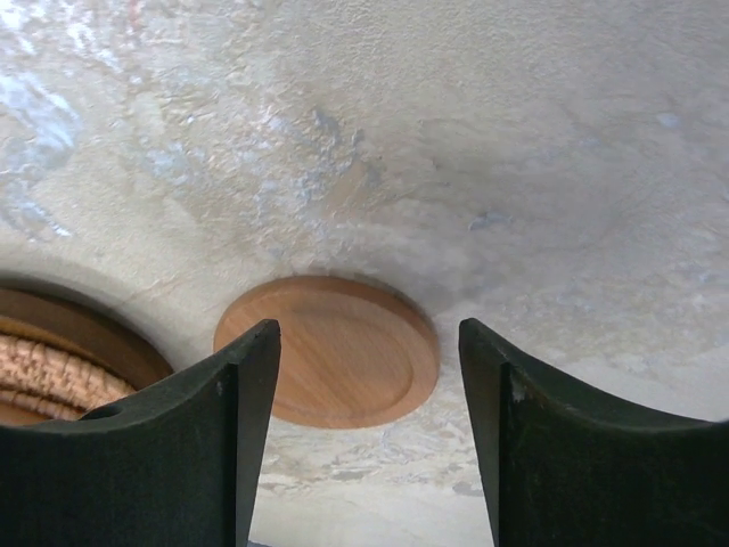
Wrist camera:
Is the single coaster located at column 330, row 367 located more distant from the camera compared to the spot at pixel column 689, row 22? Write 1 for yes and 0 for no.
1
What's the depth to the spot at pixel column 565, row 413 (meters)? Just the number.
0.072
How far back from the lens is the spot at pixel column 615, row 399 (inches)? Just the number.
3.2
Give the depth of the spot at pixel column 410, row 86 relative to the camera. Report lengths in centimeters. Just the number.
11.2
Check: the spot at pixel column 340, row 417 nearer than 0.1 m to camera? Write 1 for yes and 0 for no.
0
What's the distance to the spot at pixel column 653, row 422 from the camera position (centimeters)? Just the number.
6.4
